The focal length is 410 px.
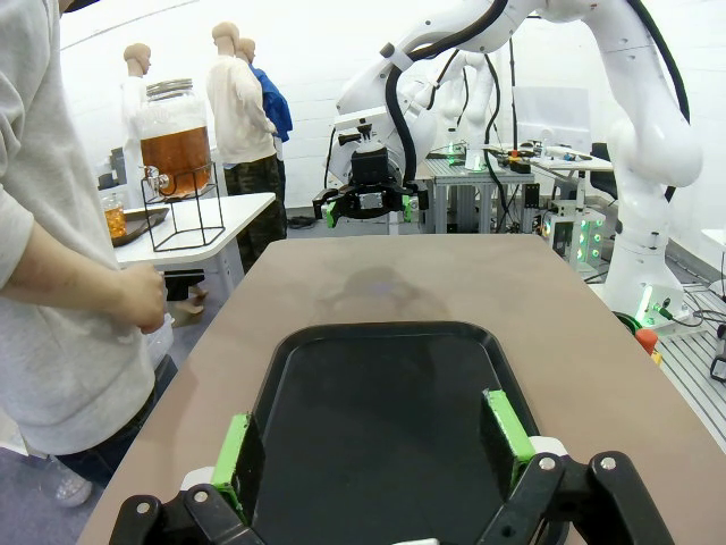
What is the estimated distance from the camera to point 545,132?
2100 mm

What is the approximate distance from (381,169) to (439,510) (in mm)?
426

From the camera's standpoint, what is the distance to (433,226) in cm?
246.0

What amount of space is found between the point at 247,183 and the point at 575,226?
6.331 ft

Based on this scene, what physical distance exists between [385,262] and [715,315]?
74.3 centimetres

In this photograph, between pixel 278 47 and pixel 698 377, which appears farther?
pixel 278 47

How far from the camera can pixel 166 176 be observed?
77.7 cm

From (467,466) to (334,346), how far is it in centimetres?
23.4

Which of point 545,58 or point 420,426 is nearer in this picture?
point 420,426

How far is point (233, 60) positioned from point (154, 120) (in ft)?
4.584

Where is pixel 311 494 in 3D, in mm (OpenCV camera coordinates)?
(-46, 175, 304)

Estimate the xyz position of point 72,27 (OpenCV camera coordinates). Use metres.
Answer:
(-3.092, -2.646, 2.850)

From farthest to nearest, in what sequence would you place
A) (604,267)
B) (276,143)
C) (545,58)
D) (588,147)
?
(545,58) → (604,267) → (276,143) → (588,147)

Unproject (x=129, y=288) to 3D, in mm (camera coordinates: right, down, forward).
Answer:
(-285, 10, 436)

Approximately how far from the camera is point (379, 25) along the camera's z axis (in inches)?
132.49

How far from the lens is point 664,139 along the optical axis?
0.502 metres

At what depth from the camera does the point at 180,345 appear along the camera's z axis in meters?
2.178

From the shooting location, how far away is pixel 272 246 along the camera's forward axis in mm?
853

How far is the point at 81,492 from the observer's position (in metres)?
1.052

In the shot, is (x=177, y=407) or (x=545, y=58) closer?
(x=177, y=407)

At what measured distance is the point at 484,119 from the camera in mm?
2104

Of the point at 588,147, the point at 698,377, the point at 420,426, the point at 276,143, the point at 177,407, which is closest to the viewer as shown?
the point at 420,426

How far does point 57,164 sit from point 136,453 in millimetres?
321
